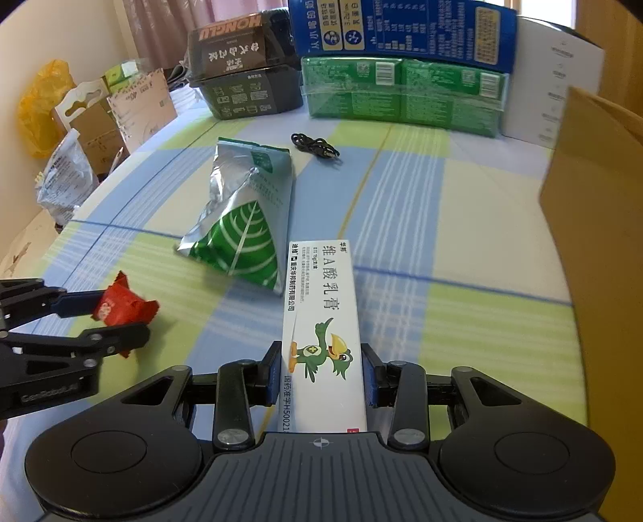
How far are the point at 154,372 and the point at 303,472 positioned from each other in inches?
7.02

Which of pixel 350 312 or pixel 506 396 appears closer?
pixel 506 396

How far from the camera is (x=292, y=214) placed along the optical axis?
263 millimetres

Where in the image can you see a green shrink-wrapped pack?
(402, 94)

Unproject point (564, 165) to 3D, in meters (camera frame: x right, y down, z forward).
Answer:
(0.204, -0.096, 0.178)

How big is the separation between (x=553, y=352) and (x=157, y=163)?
512 mm

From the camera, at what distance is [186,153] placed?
1.242 ft

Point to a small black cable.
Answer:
(316, 146)

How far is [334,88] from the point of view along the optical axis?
1.104 feet

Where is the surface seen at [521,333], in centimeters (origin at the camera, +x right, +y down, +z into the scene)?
(13.3, 3.6, 16.7)

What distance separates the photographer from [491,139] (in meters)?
0.32

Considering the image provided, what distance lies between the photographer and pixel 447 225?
0.768ft

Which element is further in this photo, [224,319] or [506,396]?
[224,319]

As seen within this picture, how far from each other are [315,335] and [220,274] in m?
0.13

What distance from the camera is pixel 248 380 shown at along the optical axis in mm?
96

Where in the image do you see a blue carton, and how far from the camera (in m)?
(402,28), 0.251 m

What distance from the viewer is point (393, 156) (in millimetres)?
305

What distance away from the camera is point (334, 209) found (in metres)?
0.26

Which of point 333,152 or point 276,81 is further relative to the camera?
point 276,81

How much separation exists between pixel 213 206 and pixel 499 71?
0.35m

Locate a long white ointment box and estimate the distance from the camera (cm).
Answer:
(321,321), 13.9 cm

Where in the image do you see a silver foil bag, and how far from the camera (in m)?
(240,209), 0.212 m
